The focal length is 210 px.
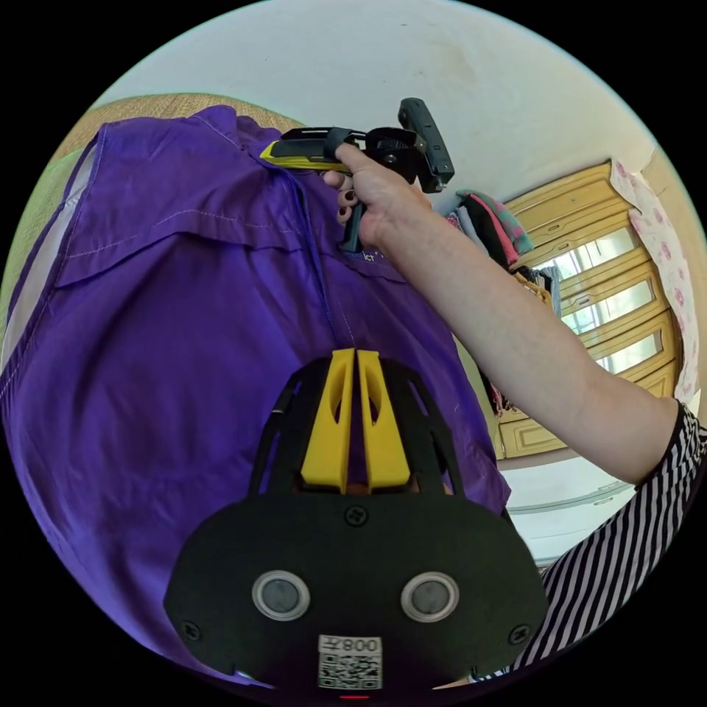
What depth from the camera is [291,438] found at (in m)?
0.074

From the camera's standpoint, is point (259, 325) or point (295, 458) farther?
point (259, 325)

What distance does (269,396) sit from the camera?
0.118 metres

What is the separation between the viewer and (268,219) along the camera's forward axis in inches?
5.69

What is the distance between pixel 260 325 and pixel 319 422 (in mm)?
81

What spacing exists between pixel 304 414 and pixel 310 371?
0.092 feet

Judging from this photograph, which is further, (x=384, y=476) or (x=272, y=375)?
(x=272, y=375)

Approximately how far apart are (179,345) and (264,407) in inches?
2.40

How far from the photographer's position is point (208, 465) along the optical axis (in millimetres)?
81

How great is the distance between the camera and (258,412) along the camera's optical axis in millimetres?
111

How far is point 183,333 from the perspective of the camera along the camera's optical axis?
8.8 centimetres

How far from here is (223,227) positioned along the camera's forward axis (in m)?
0.107

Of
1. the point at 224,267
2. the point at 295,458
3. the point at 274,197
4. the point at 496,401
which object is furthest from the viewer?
the point at 496,401

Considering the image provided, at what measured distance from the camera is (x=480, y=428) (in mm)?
396

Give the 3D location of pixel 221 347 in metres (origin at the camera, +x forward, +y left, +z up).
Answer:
(0.104, 0.079, 0.008)

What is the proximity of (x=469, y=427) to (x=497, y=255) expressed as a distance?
1.023 m

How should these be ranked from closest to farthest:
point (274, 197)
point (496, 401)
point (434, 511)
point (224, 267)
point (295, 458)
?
point (434, 511) → point (295, 458) → point (224, 267) → point (274, 197) → point (496, 401)

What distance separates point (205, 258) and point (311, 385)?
0.350 feet

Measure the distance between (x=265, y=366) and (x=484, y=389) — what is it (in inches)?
28.98

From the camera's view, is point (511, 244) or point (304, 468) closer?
point (304, 468)

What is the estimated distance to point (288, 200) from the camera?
0.167 m

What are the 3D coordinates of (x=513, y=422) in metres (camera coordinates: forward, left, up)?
(1.446, -1.358, -0.538)

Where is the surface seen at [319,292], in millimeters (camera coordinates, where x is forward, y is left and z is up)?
(172, 33, 59)
